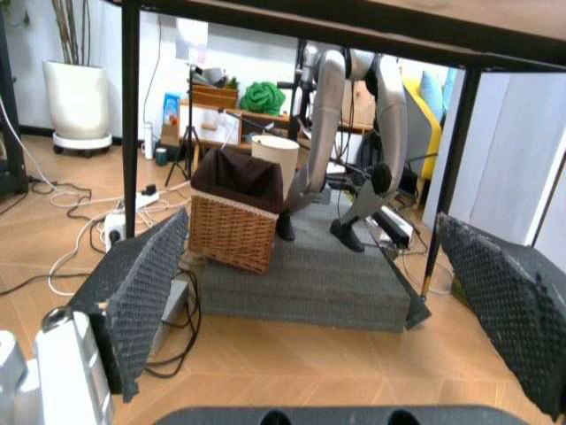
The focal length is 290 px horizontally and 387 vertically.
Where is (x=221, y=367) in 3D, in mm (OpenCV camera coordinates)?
(-176, 343, 858)

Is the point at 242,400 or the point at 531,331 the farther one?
the point at 242,400

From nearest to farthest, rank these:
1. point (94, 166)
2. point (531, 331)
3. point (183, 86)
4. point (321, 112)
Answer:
point (531, 331), point (321, 112), point (94, 166), point (183, 86)

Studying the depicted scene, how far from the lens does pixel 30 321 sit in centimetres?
89.2

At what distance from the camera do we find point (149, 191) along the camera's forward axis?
1.691m

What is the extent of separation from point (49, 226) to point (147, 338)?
1643mm

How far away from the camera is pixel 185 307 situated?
1.026m

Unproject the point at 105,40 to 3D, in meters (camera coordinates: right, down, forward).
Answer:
(-1.451, -1.084, 2.360)

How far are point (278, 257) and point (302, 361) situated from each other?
0.340 m

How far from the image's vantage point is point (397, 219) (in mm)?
1748

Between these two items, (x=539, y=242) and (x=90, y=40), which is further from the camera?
(x=90, y=40)

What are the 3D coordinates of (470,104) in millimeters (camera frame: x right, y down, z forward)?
(681, -294, 1019)

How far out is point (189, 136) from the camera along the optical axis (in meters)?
2.000

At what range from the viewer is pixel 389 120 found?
1.081 meters

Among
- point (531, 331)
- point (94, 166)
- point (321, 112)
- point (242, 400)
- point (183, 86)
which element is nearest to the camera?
point (531, 331)

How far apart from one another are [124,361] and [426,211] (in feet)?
7.347

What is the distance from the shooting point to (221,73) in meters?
2.239

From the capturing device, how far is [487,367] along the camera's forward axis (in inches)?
39.34

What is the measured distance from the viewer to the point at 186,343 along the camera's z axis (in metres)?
0.905

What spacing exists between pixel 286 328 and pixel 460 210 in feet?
4.128

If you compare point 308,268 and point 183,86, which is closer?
point 308,268

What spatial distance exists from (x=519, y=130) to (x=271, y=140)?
1.204 meters

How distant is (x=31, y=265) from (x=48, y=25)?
6.565 ft
